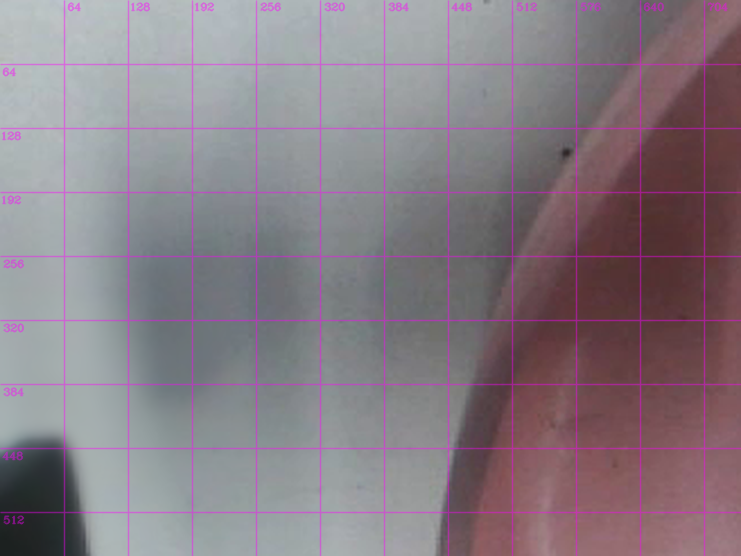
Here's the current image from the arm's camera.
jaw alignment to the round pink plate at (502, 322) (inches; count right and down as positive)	(+0.3, -0.5)
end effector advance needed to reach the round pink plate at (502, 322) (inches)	0.6
